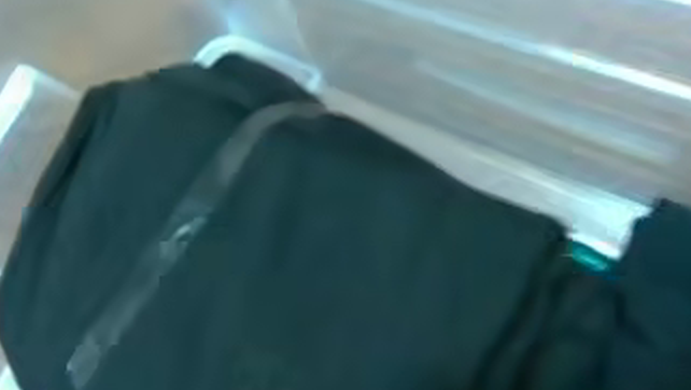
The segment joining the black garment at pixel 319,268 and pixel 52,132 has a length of 16.8 cm.
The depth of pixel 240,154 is 25.0 cm.
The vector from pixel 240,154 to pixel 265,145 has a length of 1.0 cm.
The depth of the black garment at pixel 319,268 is 22.4 cm.
